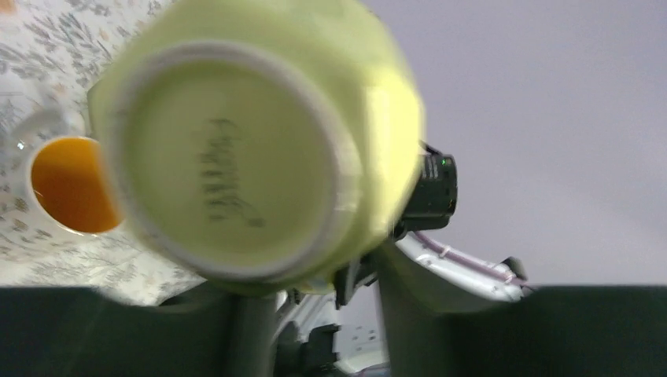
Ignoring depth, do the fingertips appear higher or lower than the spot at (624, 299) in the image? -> higher
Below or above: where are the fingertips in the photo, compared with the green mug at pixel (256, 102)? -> below
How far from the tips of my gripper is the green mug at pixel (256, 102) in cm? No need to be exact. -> 10 cm
